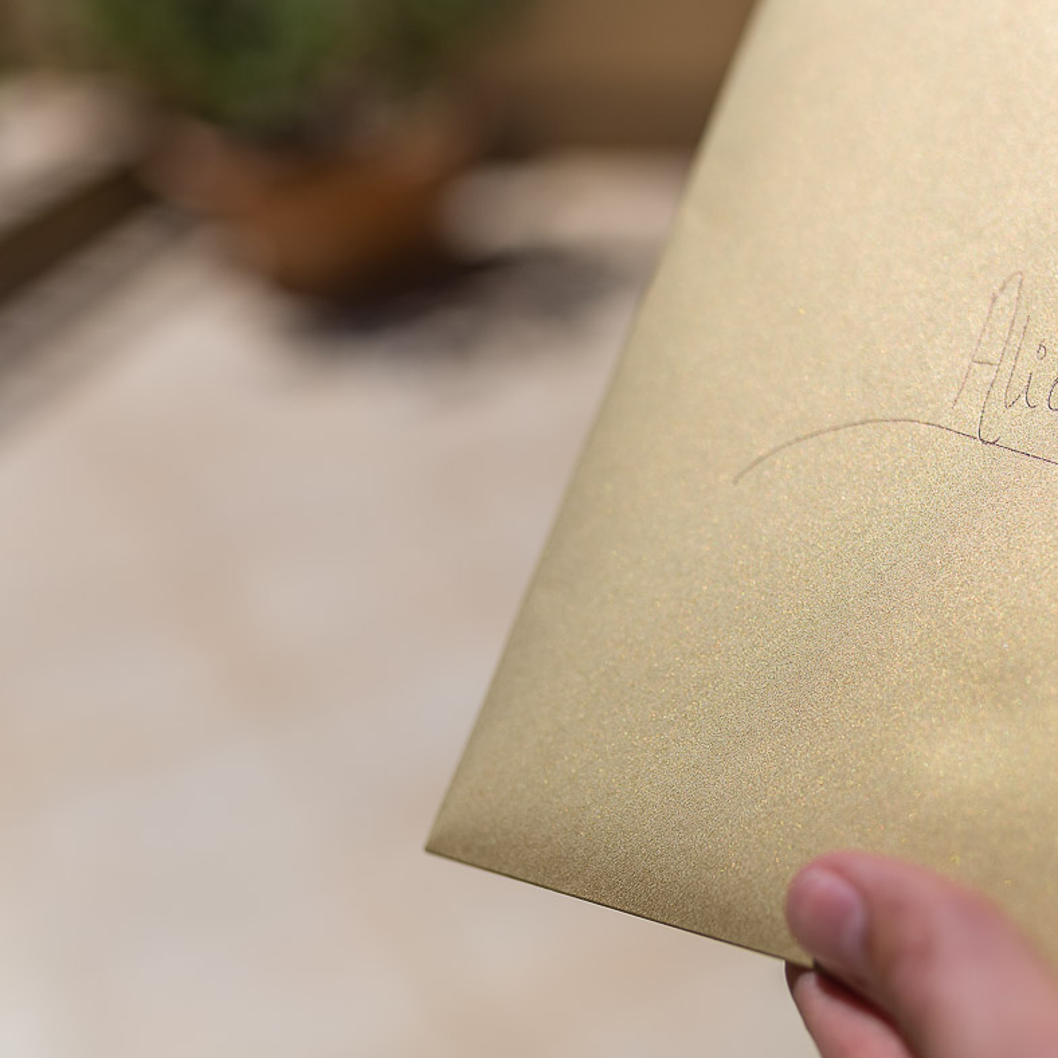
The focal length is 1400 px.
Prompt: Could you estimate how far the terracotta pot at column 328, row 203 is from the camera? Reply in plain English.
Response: The terracotta pot at column 328, row 203 has a depth from the camera of 178.7 centimeters.

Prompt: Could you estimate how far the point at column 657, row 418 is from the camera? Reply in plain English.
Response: The point at column 657, row 418 has a depth from the camera of 44.5 centimeters.

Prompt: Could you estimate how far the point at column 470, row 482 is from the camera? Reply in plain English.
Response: The point at column 470, row 482 has a depth from the camera of 144.7 centimeters.

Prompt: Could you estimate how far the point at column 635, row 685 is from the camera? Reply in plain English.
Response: The point at column 635, row 685 has a depth from the camera of 41.2 centimeters.

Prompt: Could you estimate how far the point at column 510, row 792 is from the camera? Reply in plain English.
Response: The point at column 510, row 792 has a depth from the camera of 41.7 centimeters.

